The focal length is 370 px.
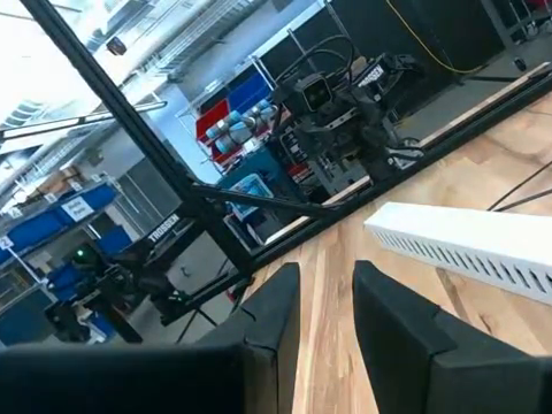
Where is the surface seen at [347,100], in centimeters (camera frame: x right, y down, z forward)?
(11.7, -17.3, 60.3)

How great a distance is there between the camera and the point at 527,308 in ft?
0.964

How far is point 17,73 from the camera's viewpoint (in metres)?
4.029

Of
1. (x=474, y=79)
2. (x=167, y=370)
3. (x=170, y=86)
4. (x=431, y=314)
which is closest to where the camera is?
(x=167, y=370)

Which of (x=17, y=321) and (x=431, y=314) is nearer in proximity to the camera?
(x=431, y=314)

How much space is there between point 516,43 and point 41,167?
5.596 metres

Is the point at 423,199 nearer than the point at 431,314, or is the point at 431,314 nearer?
the point at 431,314

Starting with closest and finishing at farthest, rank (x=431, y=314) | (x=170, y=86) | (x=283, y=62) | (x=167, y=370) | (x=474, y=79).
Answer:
(x=167, y=370) → (x=431, y=314) → (x=474, y=79) → (x=283, y=62) → (x=170, y=86)

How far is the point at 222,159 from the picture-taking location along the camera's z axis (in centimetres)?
338.8

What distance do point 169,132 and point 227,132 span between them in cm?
204.7

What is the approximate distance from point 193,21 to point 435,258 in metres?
4.964

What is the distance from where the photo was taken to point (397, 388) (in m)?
0.072

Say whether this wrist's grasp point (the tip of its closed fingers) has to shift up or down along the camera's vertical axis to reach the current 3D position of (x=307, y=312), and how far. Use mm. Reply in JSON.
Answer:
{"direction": "down", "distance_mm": 127}

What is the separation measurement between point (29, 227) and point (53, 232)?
0.787ft

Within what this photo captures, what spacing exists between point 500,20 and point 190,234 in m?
3.909

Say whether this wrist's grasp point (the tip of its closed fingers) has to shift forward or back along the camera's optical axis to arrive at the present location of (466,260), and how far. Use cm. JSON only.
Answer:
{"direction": "forward", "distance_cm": 24.5}

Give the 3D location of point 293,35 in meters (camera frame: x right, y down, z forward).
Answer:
(0.209, -1.969, 4.268)

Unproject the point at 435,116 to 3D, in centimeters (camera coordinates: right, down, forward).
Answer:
(146.0, -82.6, 335.2)

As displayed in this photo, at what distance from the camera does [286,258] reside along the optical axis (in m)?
0.752

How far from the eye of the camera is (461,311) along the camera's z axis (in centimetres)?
33.8

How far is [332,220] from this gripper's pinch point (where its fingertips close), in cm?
66.4

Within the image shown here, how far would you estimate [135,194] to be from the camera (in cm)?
497.6

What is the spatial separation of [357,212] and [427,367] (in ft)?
2.196

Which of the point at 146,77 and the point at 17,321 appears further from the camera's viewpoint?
the point at 146,77

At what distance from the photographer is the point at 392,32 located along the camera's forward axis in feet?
12.855

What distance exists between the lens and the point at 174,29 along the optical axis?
4451mm

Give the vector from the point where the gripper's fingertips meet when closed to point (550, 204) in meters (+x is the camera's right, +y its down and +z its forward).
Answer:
(0.276, -0.022, 0.272)
